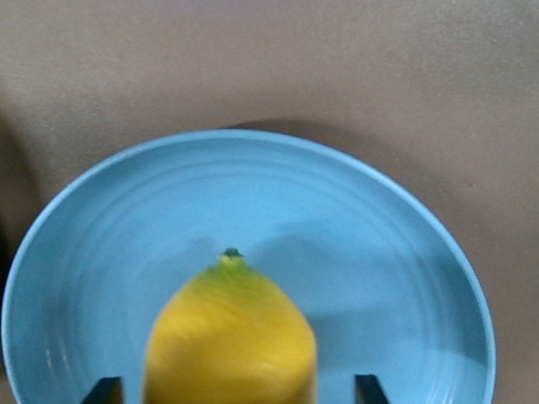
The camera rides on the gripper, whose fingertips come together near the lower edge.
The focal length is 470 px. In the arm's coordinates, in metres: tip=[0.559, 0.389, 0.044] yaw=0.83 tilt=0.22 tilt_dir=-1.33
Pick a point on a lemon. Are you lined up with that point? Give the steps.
Lemon: pixel (228, 397)
Where the gripper would land: (240, 388)
Error right in the image ≈ 0.001 m
Error up in the image ≈ 0.011 m
Image right, in the arm's axes = (cos(yaw), sin(yaw)) = (cos(0.83), sin(0.83)) = (0.675, 0.738)
Image up, in the arm's axes = (-sin(yaw), cos(yaw)) = (-0.738, 0.675)
Move = error right * image right + error up * image up = 0.001 * (0.675, 0.738) + 0.011 * (-0.738, 0.675) = (-0.007, 0.008) m
Target = tip + move = (0.559, 0.389) + (-0.007, 0.008) = (0.552, 0.397) m
Distance to move = sqrt((-0.007)^2 + 0.008^2) = 0.011 m
Lined up (within 0.02 m)? 0.011 < 0.02, so yes
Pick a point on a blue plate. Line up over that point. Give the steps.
Blue plate: pixel (386, 290)
Where the gripper would land: (240, 388)
Error right in the image ≈ 0.052 m
Error up in the image ≈ 0.027 m
Image right, in the arm's axes = (cos(yaw), sin(yaw)) = (cos(0.83), sin(0.83)) = (0.675, 0.738)
Image up, in the arm's axes = (-sin(yaw), cos(yaw)) = (-0.738, 0.675)
Move = error right * image right + error up * image up = 0.052 * (0.675, 0.738) + 0.027 * (-0.738, 0.675) = (0.015, 0.057) m
Target = tip + move = (0.559, 0.389) + (0.015, 0.057) = (0.574, 0.446) m
Distance to move = sqrt(0.015^2 + 0.057^2) = 0.059 m
Lined up to begin with (within 0.02 m)? 0.059 >= 0.02, so no
